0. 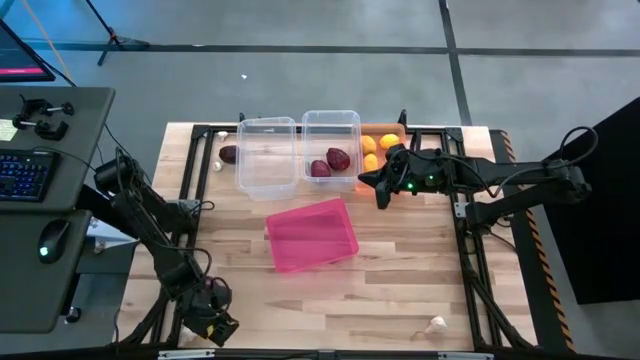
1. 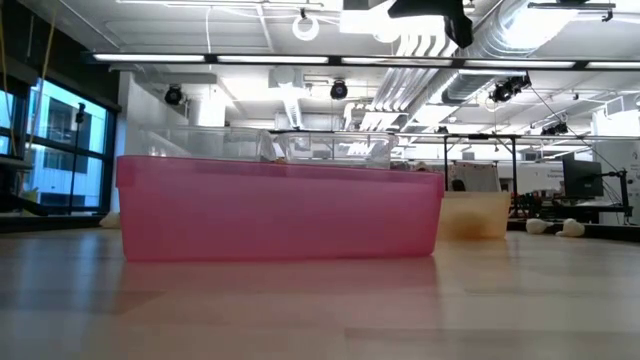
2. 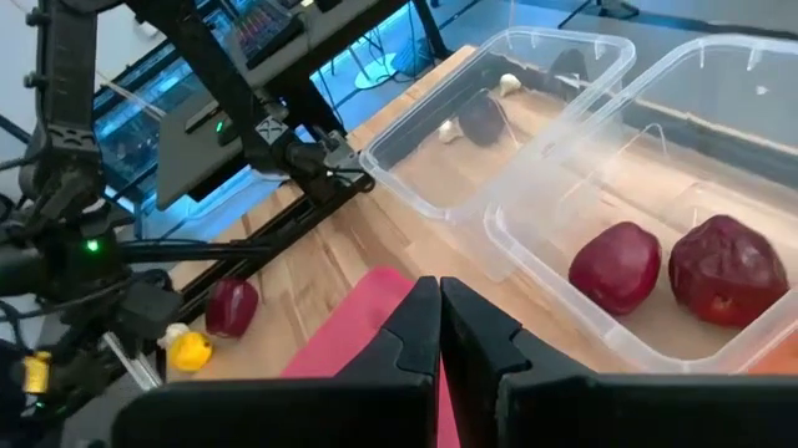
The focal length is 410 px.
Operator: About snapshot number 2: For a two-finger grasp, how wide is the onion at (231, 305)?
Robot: 0.063 meters
